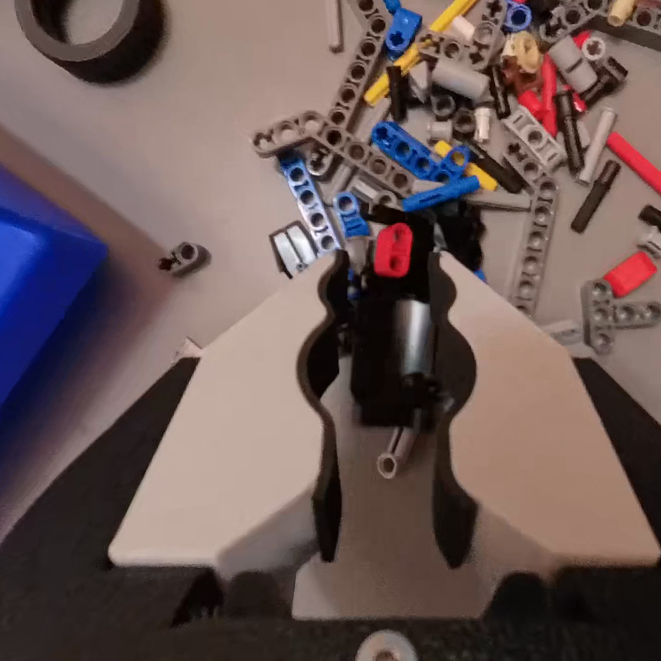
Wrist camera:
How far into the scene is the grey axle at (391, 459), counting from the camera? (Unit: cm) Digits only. 17.1
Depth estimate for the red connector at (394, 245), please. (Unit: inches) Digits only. 5.9
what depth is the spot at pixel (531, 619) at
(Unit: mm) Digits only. 56
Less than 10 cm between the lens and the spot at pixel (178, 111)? No.
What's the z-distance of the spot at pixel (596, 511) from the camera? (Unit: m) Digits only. 0.066
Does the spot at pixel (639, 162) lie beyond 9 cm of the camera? Yes.
